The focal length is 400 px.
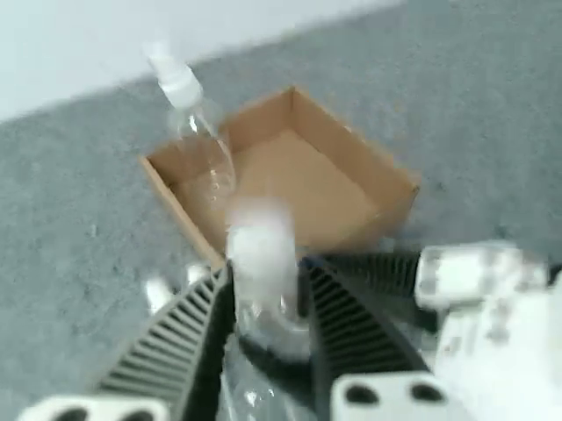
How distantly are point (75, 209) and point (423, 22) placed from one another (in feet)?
1.583

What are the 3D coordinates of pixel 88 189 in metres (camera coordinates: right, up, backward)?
(-0.203, 0.025, -0.421)

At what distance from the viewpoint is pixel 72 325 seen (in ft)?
1.055

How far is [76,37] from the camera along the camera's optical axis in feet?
1.576

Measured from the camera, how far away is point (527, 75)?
0.465 m

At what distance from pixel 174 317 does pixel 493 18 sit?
23.35 inches

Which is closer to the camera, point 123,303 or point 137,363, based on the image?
point 137,363

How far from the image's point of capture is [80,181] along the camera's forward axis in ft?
1.405

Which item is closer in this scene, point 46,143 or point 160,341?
point 160,341

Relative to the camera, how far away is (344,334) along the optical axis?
0.088 m

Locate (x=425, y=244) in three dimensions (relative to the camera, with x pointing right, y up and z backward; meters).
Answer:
(0.126, -0.027, -0.346)

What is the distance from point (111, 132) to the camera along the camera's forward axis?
1.538 ft

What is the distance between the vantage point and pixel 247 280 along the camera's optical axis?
0.428 ft

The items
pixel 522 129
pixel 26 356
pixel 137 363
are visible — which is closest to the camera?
pixel 137 363

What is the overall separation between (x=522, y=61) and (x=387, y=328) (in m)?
0.517

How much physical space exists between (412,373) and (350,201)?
31.3 cm

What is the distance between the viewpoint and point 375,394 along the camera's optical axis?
70 mm

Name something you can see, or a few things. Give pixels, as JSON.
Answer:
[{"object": "capped bottle", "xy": [198, 139]}]
